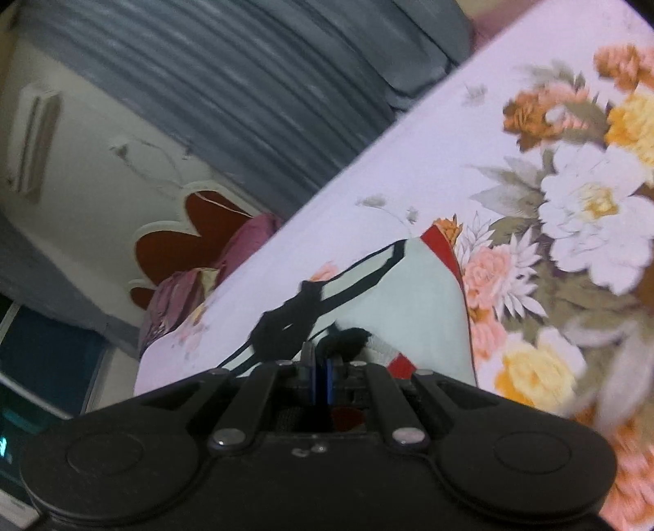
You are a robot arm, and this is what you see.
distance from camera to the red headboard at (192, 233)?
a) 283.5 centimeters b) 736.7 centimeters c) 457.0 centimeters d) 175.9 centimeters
d)
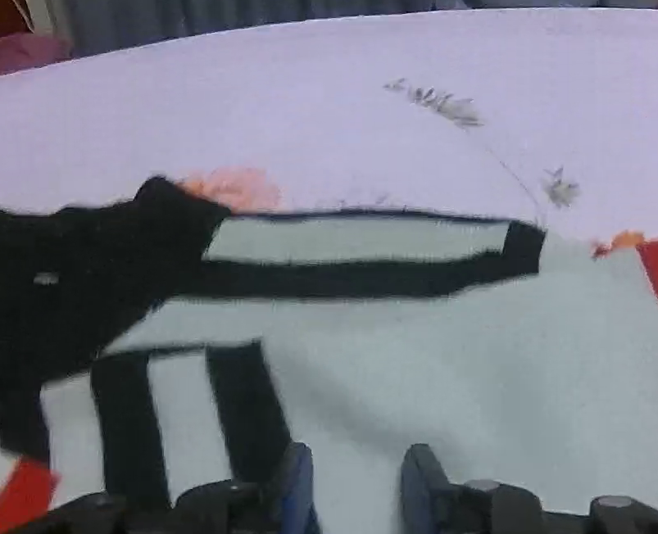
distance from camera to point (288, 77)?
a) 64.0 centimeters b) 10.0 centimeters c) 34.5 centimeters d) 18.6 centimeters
c)
